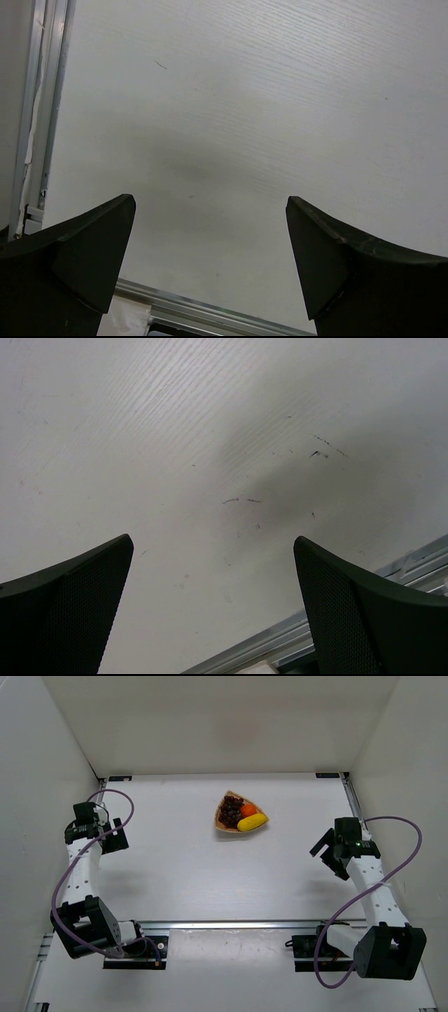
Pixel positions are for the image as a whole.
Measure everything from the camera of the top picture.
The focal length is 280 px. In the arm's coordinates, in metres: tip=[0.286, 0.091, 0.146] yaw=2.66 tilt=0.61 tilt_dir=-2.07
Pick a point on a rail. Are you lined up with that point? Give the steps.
Rail: pixel (42, 105)
Spot straight below the gripper: (214, 150)
Gap right in the image ~ -0.178 m
Gap up in the image ~ 0.047 m
Image right, in the arm's axes = (cos(yaw), sin(yaw)) = (cos(2.66), sin(2.66)) = (-0.886, 0.463)
Image up, in the arm's axes = (-sin(yaw), cos(yaw)) = (-0.463, -0.886)
Move = gap right * image right + gap up * image up = -0.178 * (-0.886, 0.463) + 0.047 * (-0.463, -0.886) = (0.136, -0.124) m
New position = tip + move = (0.286, 0.091) + (0.136, -0.124) = (0.422, -0.033) m
Length of the move = sqrt(0.136**2 + (-0.124)**2) = 0.184 m
Lined up (within 0.02 m)? 0.184 >= 0.02, so no
